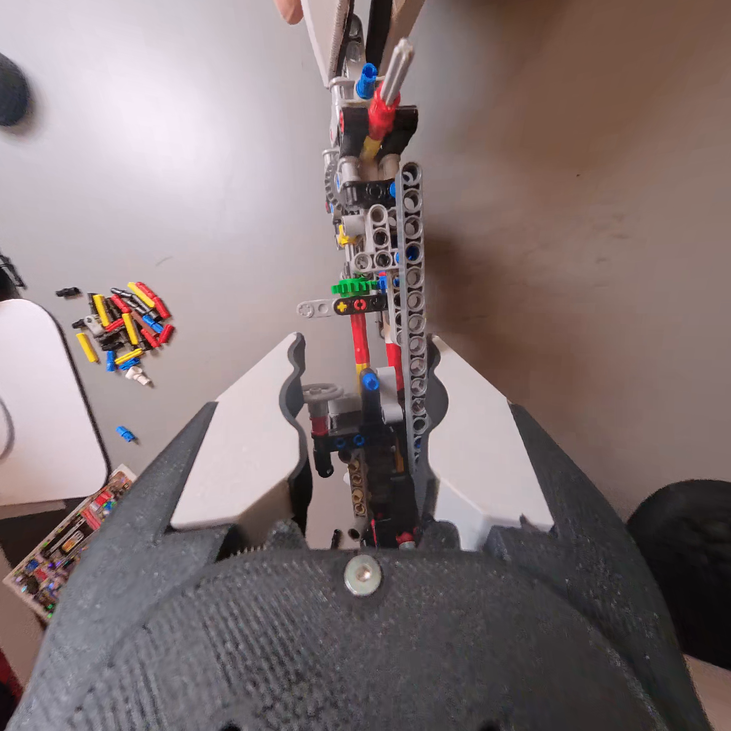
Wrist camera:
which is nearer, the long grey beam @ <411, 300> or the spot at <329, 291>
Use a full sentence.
Comparing how far the long grey beam @ <411, 300> and the spot at <329, 291> are from the camera, the nearer is the long grey beam @ <411, 300>.
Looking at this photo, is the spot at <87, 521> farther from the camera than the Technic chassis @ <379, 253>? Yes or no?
Yes
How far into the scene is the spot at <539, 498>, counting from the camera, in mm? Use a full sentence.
From the viewpoint of this photo, the spot at <539, 498> is 66 millimetres away.
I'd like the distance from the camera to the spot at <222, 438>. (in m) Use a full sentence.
The spot at <222, 438> is at a depth of 0.080 metres.
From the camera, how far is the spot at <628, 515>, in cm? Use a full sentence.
Seen from the camera, the spot at <628, 515> lies at a depth of 21.9 centimetres.
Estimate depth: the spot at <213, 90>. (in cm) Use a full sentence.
Measured from the camera, the spot at <213, 90> is 19.4 centimetres away.
